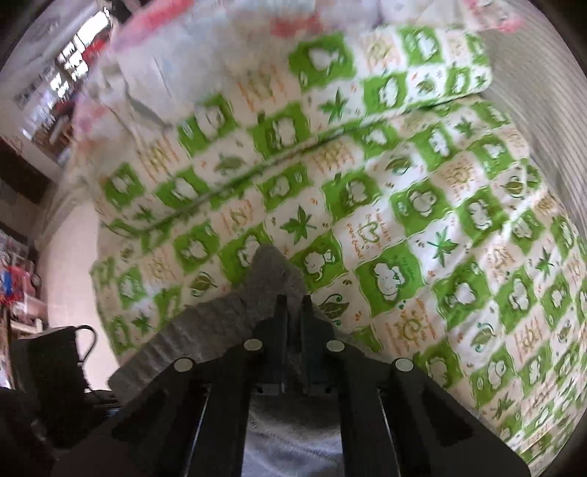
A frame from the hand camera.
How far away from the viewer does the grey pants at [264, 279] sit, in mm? Estimated at 130 millimetres.
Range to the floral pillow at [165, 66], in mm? Approximately 86 millimetres.
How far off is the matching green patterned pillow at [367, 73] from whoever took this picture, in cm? I'd say 12.7 centimetres.
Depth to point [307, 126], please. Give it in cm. Close to 15.7 centimetres.
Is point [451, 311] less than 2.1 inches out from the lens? No
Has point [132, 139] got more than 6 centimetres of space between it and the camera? Yes
